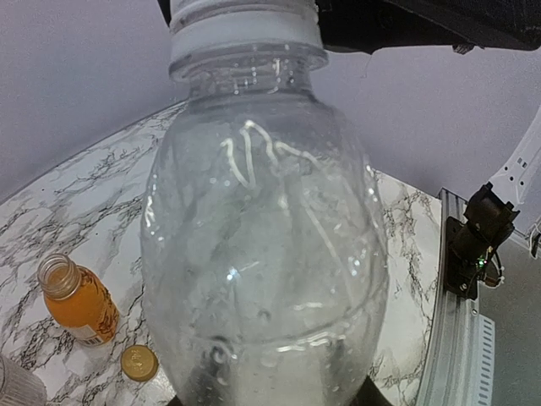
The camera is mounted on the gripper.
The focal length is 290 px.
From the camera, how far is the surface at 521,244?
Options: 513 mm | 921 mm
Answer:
513 mm
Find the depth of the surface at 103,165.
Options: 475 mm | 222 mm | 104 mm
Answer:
475 mm
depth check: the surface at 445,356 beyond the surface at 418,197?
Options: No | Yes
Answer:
No
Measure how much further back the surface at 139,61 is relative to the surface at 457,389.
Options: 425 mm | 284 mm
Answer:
284 mm
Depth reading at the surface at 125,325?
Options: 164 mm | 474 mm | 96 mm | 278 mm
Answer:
278 mm
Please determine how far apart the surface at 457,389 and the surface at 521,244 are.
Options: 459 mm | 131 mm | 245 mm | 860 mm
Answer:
459 mm
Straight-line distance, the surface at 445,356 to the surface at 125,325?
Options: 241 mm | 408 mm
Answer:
408 mm
